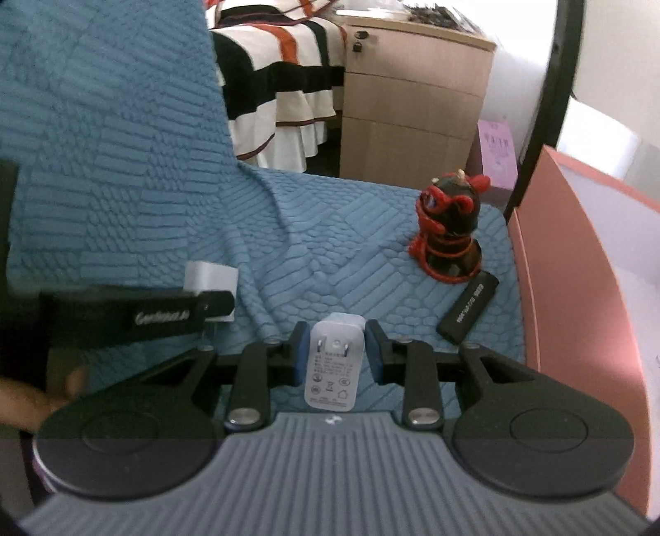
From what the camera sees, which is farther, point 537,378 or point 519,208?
point 519,208

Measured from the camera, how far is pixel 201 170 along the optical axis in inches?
13.17

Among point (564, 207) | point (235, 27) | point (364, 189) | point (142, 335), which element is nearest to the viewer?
point (142, 335)

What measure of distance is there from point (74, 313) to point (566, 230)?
0.302 m

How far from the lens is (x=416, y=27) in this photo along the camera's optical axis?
60.9 cm

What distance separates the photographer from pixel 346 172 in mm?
1015

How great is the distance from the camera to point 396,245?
300 millimetres

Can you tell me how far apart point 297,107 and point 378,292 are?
53.0 centimetres

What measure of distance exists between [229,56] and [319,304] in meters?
0.441

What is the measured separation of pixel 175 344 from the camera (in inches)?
8.62

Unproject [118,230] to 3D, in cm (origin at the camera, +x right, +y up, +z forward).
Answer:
(-20.3, 2.6, 23.4)

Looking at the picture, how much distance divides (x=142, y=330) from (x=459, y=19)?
1099 millimetres

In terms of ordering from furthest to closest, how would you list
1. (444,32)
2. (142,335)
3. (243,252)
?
(444,32)
(243,252)
(142,335)

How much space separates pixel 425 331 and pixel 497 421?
190 millimetres

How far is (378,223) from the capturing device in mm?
326

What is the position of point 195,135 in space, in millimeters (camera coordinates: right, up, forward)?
(-164, 145, 316)

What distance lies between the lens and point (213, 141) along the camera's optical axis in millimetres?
347

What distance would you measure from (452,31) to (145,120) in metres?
0.780

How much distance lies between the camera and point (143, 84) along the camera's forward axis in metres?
0.224

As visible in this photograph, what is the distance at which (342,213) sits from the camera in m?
0.337

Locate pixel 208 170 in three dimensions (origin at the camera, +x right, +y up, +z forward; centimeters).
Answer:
(-15.5, 10.9, 34.6)

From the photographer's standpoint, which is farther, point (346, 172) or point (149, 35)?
point (346, 172)

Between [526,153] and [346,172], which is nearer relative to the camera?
[526,153]
